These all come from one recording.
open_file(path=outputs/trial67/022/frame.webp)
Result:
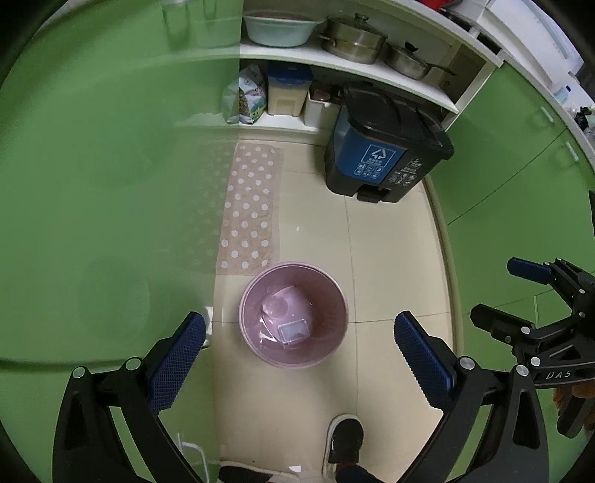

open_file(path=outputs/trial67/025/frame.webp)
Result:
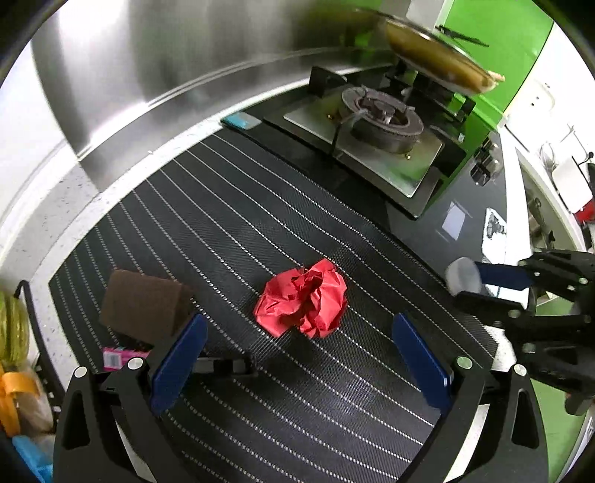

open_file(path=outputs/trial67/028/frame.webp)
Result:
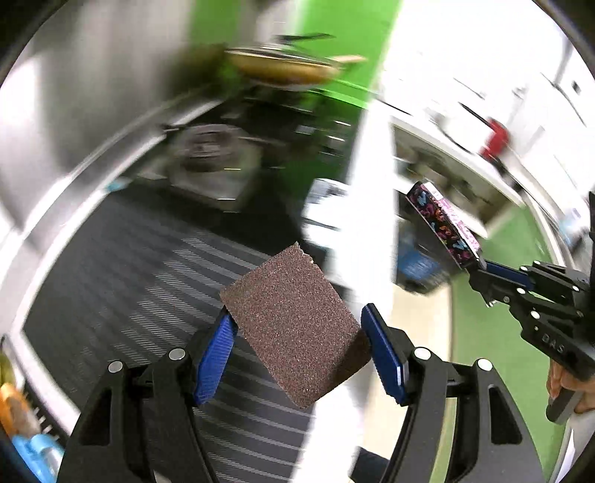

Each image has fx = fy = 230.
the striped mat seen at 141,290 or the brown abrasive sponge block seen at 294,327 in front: The brown abrasive sponge block
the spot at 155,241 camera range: 27 centimetres
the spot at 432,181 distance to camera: 105 centimetres
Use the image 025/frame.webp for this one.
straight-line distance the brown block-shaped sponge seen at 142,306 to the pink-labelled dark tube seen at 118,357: 5 centimetres
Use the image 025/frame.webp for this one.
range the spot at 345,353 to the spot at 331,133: 24 centimetres
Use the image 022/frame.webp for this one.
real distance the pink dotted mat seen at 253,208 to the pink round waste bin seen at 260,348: 53 centimetres
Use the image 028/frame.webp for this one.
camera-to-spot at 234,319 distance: 10 centimetres
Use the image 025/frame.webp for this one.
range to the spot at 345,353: 16 centimetres
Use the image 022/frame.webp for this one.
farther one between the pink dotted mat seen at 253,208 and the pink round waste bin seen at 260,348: The pink dotted mat
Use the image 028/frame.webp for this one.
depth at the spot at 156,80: 31 centimetres
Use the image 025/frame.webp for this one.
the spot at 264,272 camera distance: 18 centimetres
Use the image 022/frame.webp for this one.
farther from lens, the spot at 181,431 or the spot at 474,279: The spot at 474,279
